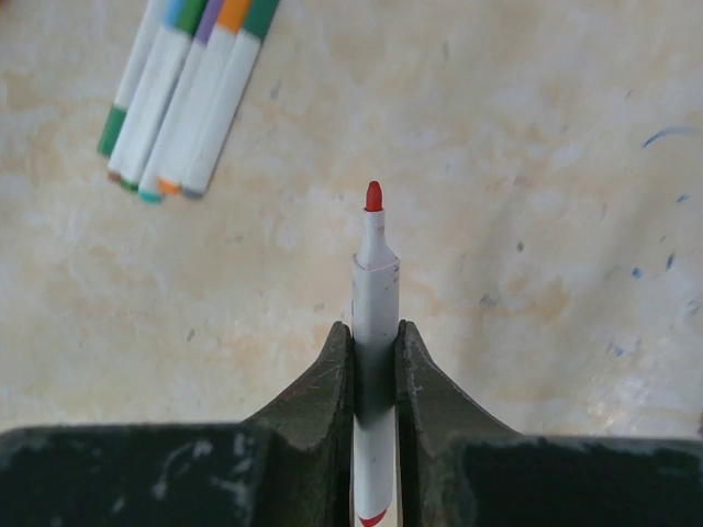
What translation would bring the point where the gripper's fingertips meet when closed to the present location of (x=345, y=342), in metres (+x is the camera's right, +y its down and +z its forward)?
(-0.011, -0.001, -0.026)

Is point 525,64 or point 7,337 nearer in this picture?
point 525,64

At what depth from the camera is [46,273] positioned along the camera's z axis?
322 mm

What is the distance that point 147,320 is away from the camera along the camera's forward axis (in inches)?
11.47

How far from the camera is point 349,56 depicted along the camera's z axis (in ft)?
0.784

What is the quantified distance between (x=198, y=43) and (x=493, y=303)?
20.8cm

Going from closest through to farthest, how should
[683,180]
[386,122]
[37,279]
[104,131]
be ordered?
1. [683,180]
2. [386,122]
3. [104,131]
4. [37,279]

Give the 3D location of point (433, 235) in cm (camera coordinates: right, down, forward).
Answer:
(3.9, -1.3, 22.4)

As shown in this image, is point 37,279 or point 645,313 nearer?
point 645,313

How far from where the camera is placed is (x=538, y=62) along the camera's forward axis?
204 mm

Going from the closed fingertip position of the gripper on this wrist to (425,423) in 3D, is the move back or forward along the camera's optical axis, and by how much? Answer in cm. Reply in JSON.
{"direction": "back", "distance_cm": 7.6}

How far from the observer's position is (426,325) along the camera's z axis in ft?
0.743

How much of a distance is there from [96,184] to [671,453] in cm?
33.2

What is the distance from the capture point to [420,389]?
0.091 m

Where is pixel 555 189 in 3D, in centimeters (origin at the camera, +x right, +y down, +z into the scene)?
(9.0, -3.3, 20.3)

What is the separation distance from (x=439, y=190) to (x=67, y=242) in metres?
0.240

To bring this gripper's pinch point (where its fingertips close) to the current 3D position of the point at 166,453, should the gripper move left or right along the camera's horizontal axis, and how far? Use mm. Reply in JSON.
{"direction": "left", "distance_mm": 22}

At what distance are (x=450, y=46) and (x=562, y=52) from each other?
5.1cm

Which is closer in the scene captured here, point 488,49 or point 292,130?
point 488,49

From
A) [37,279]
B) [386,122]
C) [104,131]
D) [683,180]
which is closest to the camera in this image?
[683,180]

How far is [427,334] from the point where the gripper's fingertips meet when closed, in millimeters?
83

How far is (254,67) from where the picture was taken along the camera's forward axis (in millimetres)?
260

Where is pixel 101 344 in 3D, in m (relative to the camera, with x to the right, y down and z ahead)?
(-0.154, 0.050, 0.306)

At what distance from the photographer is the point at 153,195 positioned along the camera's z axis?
11.03 inches

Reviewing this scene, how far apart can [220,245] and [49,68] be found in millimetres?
170

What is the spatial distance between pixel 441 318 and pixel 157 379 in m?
0.175

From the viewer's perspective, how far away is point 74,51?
309 millimetres
